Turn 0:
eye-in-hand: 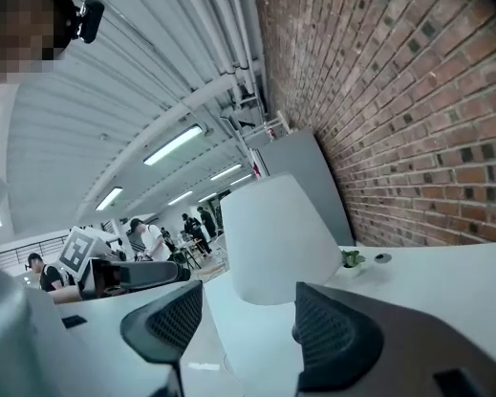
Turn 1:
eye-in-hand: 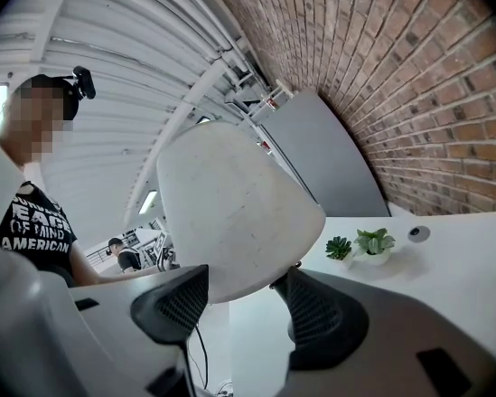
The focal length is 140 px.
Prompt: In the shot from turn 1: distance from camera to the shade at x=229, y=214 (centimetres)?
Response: 10 cm

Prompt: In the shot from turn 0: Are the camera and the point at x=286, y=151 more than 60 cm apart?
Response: yep

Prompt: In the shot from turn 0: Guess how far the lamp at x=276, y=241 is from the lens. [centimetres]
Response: 18 cm

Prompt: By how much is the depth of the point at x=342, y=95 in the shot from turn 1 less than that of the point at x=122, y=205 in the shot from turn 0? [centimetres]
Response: 332 cm

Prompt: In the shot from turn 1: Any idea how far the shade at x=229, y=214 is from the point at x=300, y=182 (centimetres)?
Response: 104 cm

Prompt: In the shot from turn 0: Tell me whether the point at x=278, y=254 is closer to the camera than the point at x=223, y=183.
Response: yep

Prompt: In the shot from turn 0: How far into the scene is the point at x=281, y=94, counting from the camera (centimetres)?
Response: 154 cm

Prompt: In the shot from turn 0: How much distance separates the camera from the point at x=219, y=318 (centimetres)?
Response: 42 cm

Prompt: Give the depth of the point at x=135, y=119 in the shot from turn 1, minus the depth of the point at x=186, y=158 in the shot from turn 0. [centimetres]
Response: -221 cm

